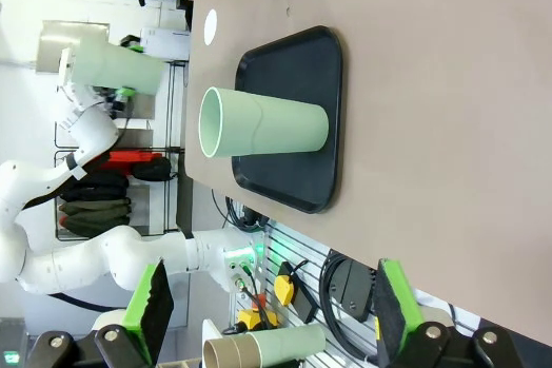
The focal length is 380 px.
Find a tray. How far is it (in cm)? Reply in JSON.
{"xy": [297, 68], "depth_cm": 57.8}
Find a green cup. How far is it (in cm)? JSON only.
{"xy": [238, 122], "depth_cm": 43.9}
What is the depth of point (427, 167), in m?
0.36
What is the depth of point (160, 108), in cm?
423.6
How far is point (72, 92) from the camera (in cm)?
70.0
